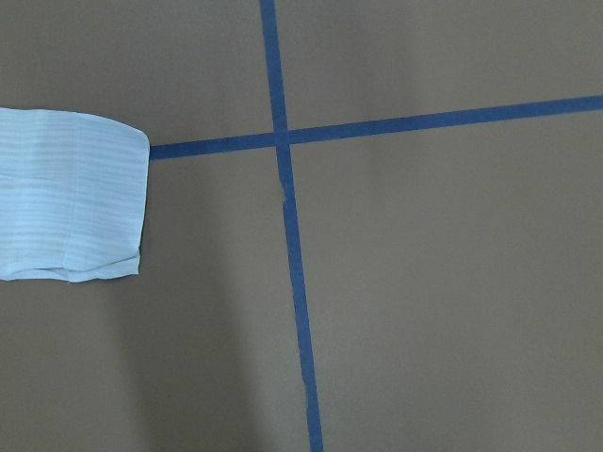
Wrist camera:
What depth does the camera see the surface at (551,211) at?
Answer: Maybe 31.7 cm.
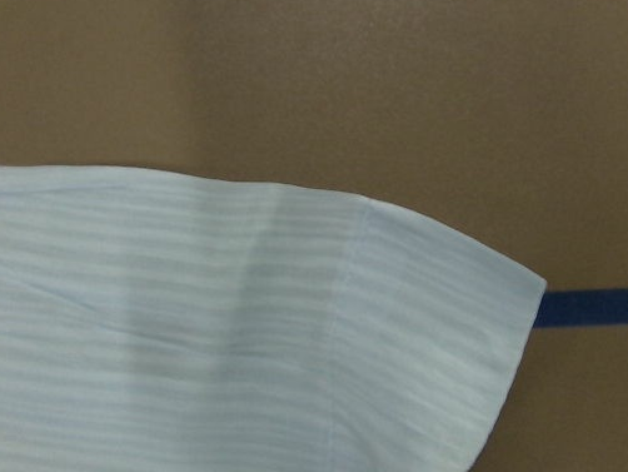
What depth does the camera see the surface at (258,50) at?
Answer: Maybe 16.6 cm.
